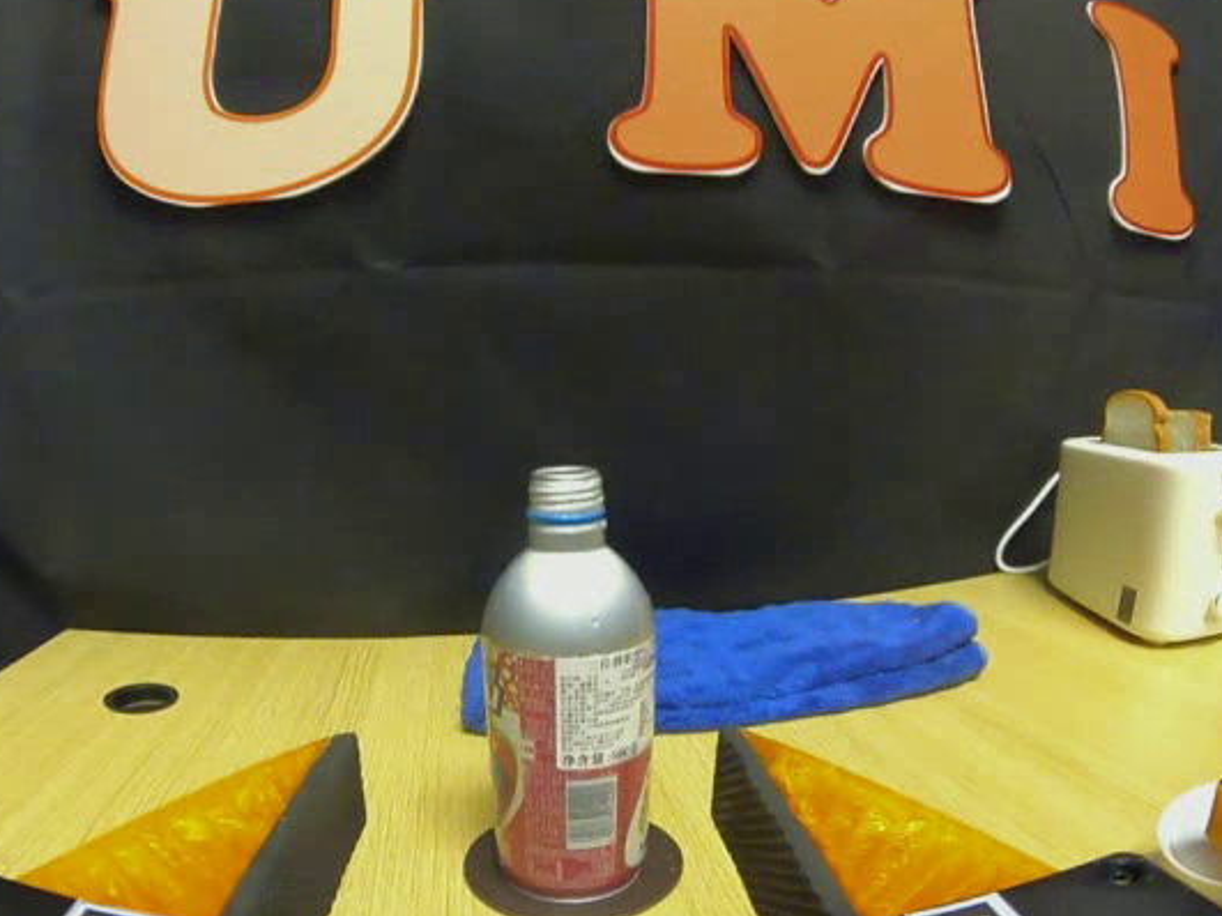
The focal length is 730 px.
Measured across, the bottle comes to 1.9 inches.
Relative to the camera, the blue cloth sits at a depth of 14.4 inches.
